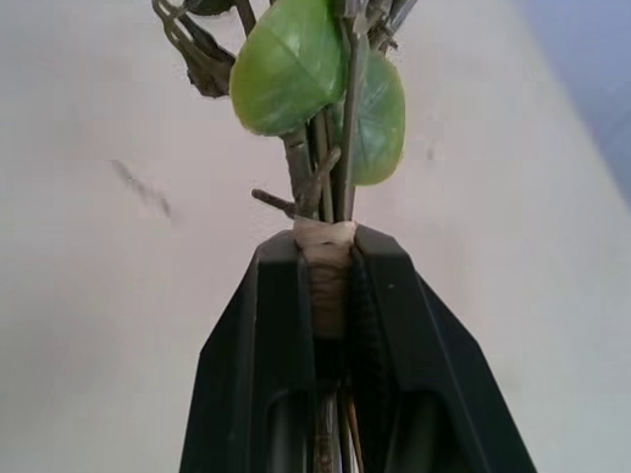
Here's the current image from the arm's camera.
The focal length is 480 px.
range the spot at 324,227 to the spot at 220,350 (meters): 0.03
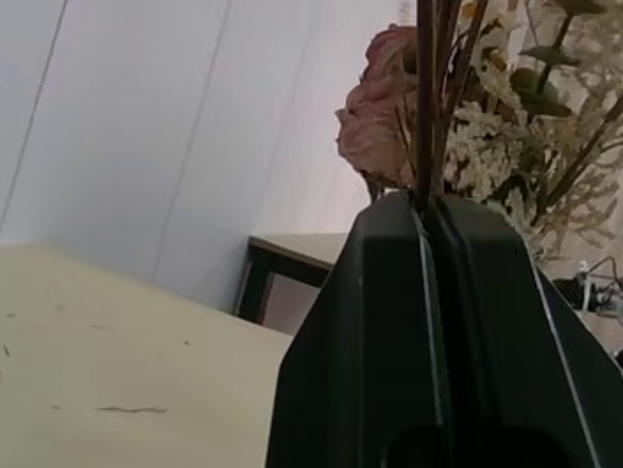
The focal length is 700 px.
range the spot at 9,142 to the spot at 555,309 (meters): 0.92
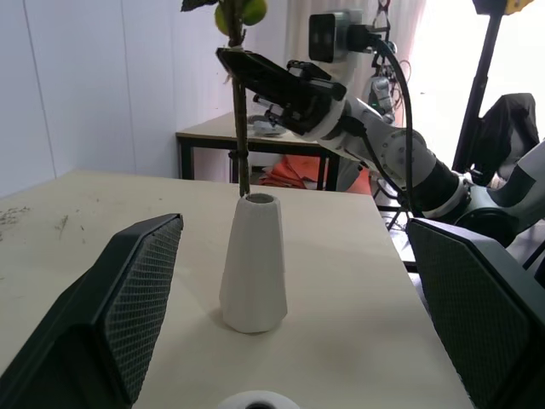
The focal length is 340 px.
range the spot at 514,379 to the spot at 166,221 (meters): 0.09
